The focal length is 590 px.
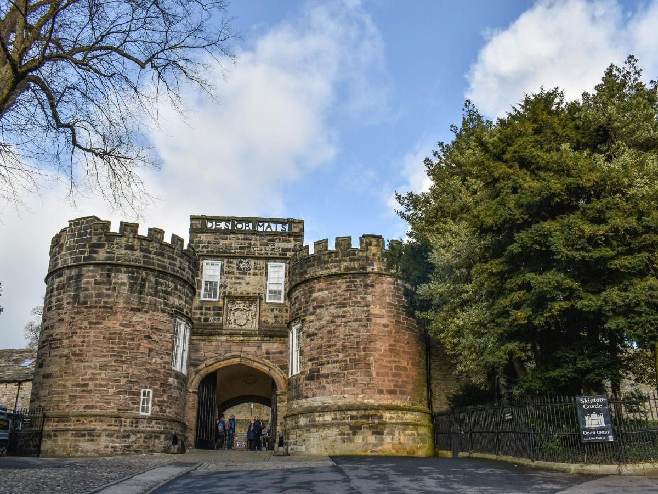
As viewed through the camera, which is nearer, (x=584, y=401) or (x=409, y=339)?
(x=584, y=401)

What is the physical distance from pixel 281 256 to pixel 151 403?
26.8 ft

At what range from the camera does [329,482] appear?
11.7 meters

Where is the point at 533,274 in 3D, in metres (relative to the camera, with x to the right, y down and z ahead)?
(5.19, 0.70, 14.97)

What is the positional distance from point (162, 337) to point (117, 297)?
7.02 ft

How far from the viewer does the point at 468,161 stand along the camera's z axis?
2230cm

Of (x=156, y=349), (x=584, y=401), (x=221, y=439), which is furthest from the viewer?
(x=221, y=439)

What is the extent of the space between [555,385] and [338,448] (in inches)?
298

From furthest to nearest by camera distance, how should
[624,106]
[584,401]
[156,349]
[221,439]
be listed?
[221,439] > [156,349] > [624,106] > [584,401]

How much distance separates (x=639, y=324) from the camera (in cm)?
1355

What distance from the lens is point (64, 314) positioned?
20375 millimetres

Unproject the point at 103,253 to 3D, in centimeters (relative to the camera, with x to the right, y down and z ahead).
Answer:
(-800, 22, 2094)

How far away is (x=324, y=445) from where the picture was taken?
19562mm

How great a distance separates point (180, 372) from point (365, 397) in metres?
7.03

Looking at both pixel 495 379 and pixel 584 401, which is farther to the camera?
pixel 495 379

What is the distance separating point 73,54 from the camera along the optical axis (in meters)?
9.82

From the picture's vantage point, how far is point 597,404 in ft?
43.3

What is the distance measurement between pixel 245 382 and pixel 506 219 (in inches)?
697

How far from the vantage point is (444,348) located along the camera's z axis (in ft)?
75.6

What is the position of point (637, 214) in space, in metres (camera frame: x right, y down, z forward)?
(7.68, -0.80, 14.71)

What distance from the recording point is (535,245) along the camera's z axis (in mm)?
15492

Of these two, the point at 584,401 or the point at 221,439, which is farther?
the point at 221,439

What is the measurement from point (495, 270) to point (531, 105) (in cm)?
595
